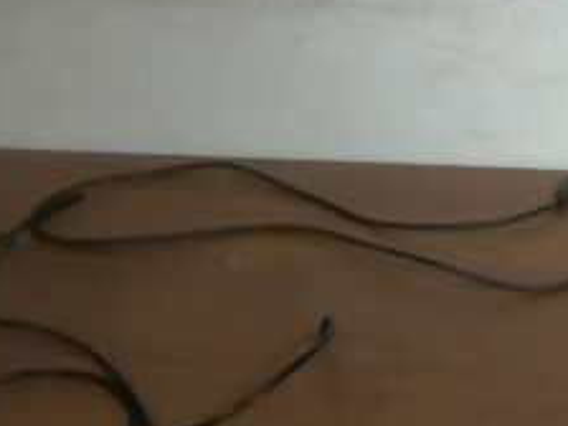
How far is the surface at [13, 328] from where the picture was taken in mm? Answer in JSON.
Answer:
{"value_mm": 476}
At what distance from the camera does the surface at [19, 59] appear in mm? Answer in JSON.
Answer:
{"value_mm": 700}
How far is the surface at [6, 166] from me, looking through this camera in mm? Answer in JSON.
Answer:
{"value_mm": 697}
